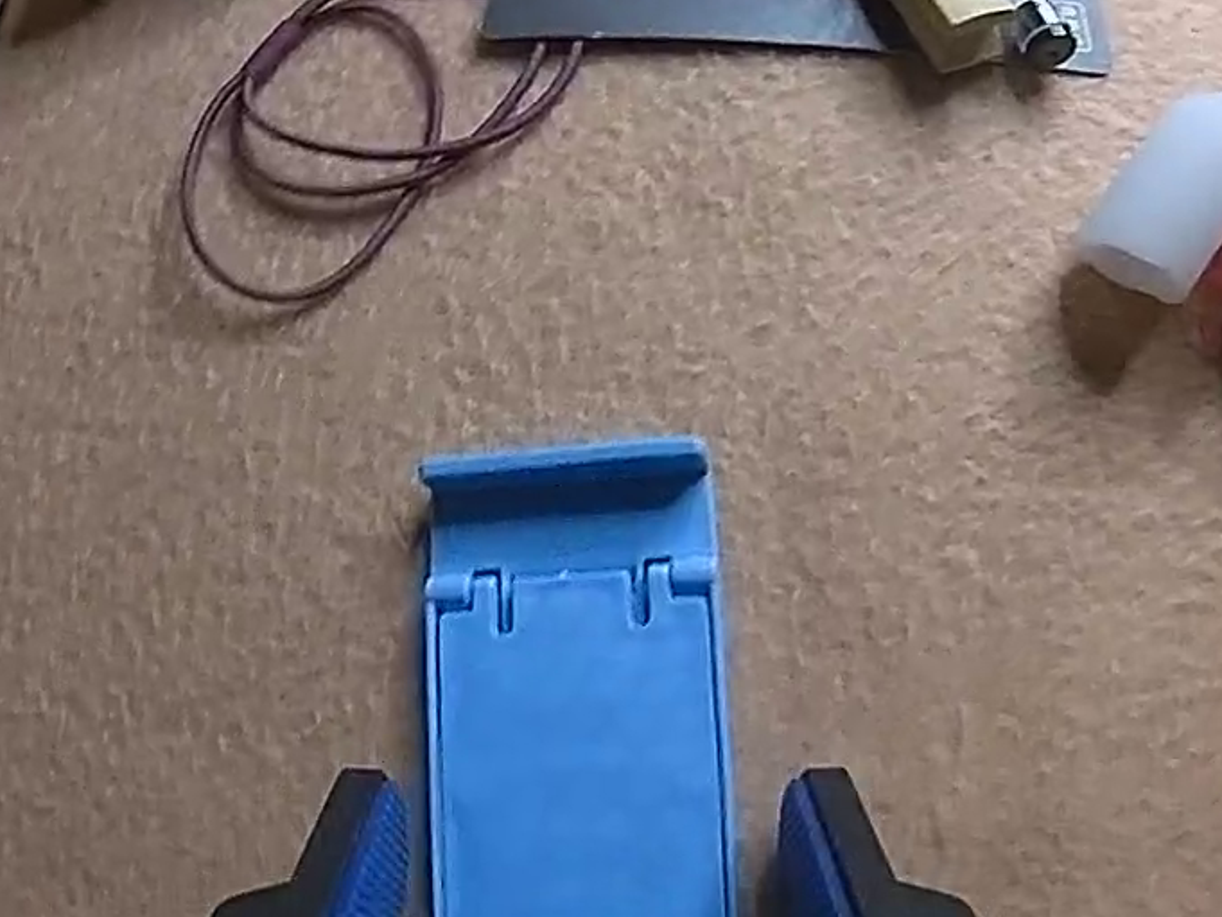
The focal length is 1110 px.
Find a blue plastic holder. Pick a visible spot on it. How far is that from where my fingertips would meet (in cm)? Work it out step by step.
Where the fingertips would meet: at (598, 816), depth ≈ 12.9 cm
Blue plastic holder: at (578, 731), depth ≈ 13.0 cm
Forward = object depth - fingertip depth = 13.0 - 12.9 = 0.1 cm
Right of the fingertips ≈ -0.2 cm
Down from the fingertips ≈ -1.1 cm
Straight-line distance = √(forward² + right² + down²) = √(0.1² + (-0.2)² + (-1.1)²) = 1.1 cm
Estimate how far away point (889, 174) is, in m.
0.149
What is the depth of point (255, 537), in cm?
14.7
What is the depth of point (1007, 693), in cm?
12.9
